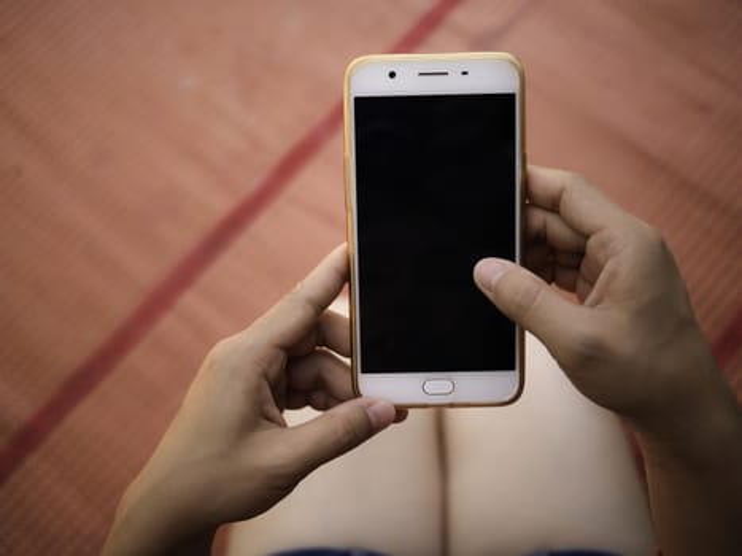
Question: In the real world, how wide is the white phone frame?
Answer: About 2.9 in across.

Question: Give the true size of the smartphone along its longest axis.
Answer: around 5.9 in

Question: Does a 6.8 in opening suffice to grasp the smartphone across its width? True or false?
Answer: true

